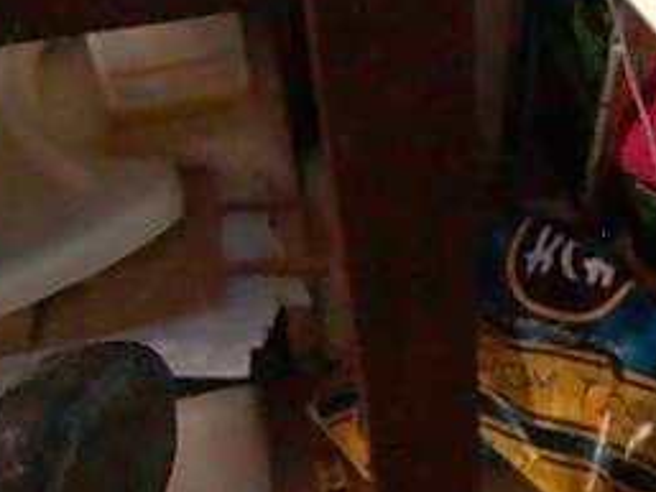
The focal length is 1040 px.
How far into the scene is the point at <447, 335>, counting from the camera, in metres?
It's about 0.509 m away.

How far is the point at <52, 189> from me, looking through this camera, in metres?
The camera is 0.862 m from the point at <52, 189>.

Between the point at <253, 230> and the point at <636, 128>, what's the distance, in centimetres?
35.2 cm or so.

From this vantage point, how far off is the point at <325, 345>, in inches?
The depth is 35.0 in.

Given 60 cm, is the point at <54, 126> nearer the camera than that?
No

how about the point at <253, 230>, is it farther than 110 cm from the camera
No

